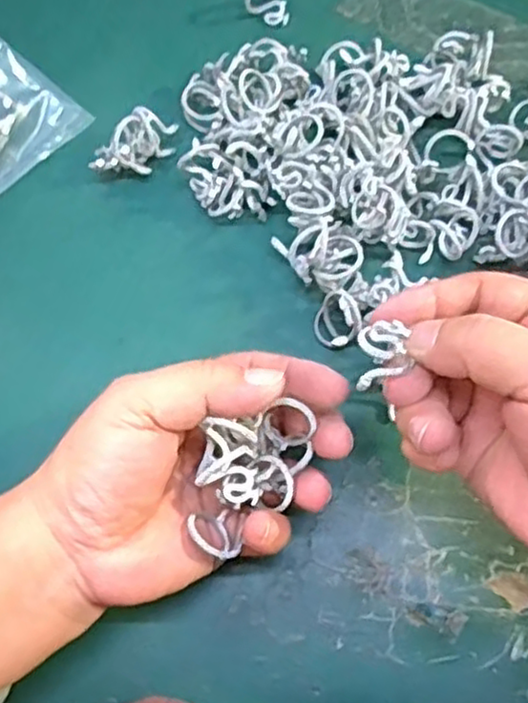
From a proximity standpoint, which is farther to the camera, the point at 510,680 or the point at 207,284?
the point at 207,284

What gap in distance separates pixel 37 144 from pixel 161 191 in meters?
0.07

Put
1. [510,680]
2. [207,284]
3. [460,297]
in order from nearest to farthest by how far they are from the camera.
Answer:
[460,297] < [510,680] < [207,284]

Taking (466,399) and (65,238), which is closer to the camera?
(466,399)

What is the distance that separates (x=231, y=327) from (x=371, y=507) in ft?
0.34

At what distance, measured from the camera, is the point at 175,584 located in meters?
0.25

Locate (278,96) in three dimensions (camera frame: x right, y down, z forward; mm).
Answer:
(7, -124, 351)

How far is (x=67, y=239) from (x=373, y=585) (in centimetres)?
21.6

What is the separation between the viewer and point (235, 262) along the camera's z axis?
34.3 centimetres

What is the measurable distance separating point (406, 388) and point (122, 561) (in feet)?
0.37

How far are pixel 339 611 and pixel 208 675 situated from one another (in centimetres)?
5.9

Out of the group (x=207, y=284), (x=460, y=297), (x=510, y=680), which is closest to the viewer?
(x=460, y=297)

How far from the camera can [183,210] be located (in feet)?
1.16

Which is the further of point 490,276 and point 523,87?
point 523,87

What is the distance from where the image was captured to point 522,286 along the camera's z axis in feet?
0.81

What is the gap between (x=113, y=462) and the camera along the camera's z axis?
0.738 feet

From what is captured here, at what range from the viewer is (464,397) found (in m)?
0.26

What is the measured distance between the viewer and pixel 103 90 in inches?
14.88

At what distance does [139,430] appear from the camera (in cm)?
22.7

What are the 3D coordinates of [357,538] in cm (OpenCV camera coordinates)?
(4.0, 8.0, 29.6)

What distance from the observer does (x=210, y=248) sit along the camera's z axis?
0.35 metres

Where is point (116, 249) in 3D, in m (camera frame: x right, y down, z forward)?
(-0.073, -0.050, 0.346)

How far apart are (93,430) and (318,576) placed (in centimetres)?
12.1
